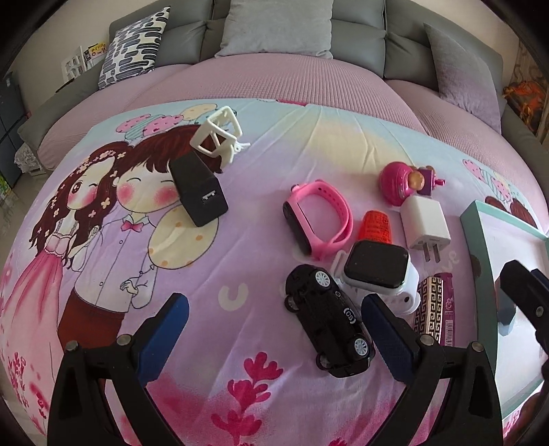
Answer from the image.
Give me the depth of the black toy car located at (x=327, y=319). I need it in metres. Tell me briefly.
Measured from the camera, the black toy car located at (x=327, y=319) is 0.106 m away.
Give me the depth of point (x=358, y=120). I need it in metres. Tell me briefly.
Measured from the camera, point (x=358, y=120) is 0.257 m away.
Give me the depth of point (x=421, y=224). I need it in metres. Tell me briefly.
Measured from the camera, point (x=421, y=224) is 0.140 m away.
Give me the depth of point (x=180, y=165). I need it in metres. Tell me briefly.
Measured from the camera, point (x=180, y=165) is 0.152 m away.
Give me the depth of point (x=223, y=398). I need it in metres. Tell me briefly.
Measured from the camera, point (x=223, y=398) is 0.099 m away.
